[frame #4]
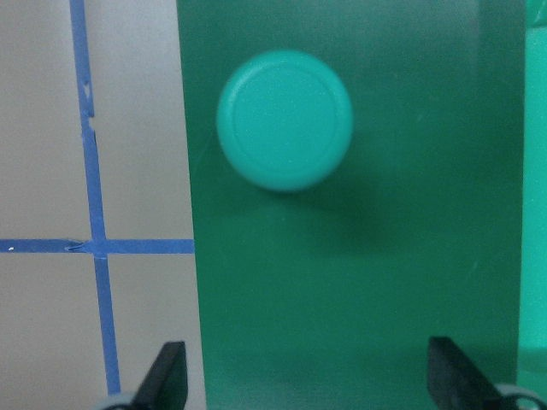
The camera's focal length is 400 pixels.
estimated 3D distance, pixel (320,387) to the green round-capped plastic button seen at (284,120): 13 centimeters.
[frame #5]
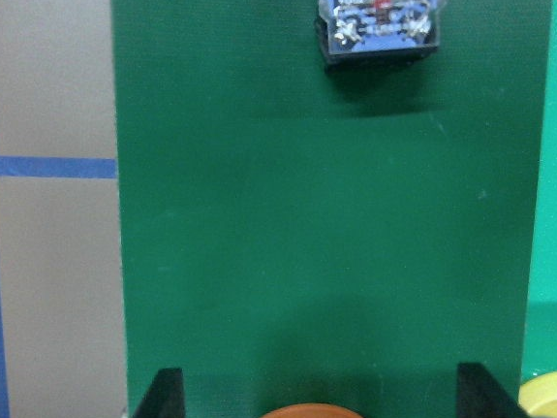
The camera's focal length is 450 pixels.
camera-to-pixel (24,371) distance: 24 centimeters.
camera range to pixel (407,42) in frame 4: 17 centimeters.
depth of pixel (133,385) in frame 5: 17 centimeters.
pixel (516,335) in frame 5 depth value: 17 centimeters.
